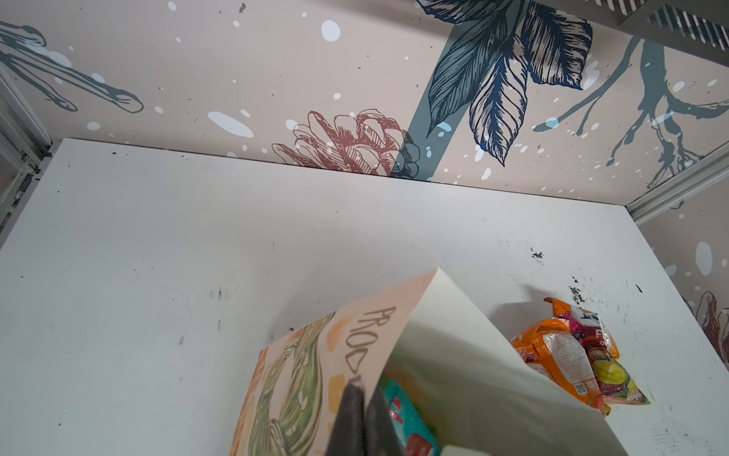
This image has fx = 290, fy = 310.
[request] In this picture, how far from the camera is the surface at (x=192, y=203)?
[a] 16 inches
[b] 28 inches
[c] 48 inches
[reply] a
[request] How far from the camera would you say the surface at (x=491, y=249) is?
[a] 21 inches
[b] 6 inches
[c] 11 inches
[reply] a
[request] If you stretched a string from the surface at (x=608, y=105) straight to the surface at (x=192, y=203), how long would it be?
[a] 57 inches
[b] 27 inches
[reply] b
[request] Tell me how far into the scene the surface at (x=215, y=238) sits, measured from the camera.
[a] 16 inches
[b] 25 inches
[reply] a
